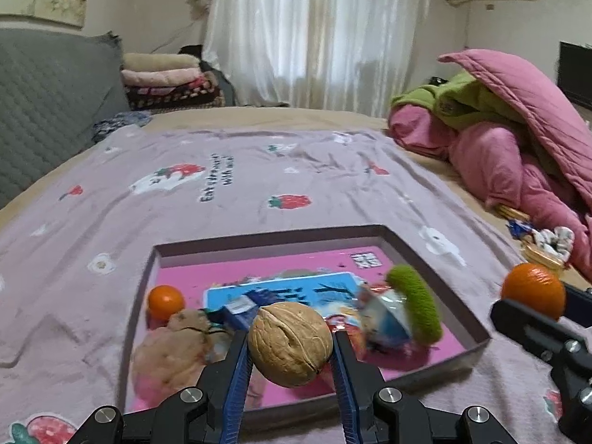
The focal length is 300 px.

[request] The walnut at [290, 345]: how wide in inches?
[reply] 1.3 inches
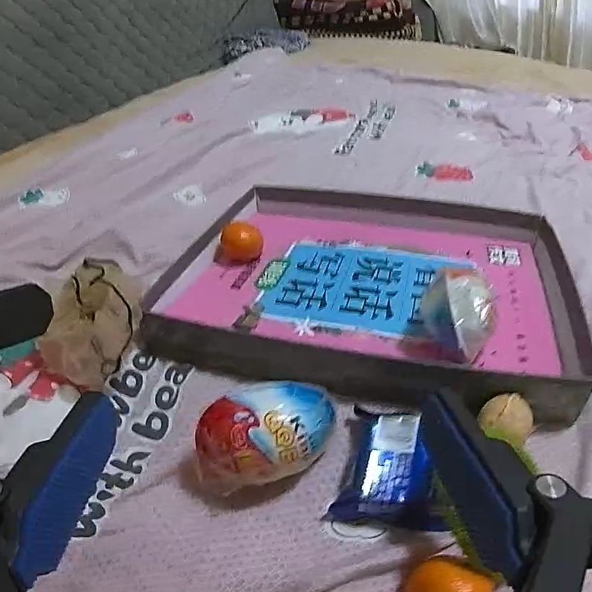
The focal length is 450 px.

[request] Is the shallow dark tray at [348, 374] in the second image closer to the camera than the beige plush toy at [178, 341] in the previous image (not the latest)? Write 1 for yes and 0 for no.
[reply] 0
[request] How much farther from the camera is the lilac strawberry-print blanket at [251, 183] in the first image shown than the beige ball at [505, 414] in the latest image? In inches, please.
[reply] 13.5 inches
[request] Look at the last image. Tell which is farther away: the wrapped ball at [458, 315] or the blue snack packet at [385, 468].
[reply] the wrapped ball
